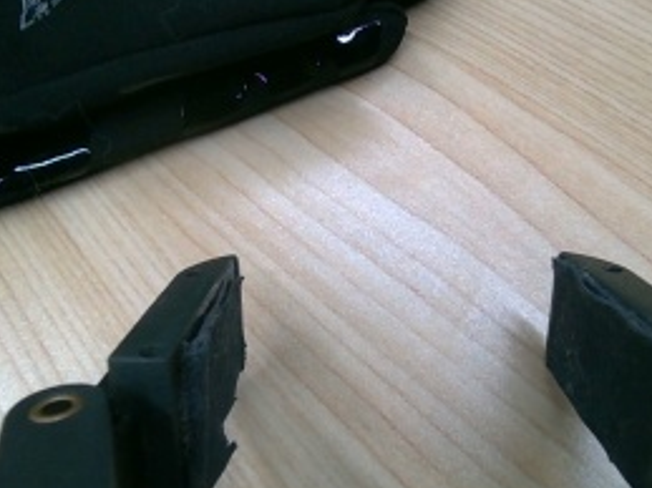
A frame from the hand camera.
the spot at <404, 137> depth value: 135 mm
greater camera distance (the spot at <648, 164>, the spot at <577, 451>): the spot at <648, 164>
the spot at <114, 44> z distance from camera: 129 mm
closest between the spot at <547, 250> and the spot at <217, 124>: the spot at <547, 250>
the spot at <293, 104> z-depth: 143 mm
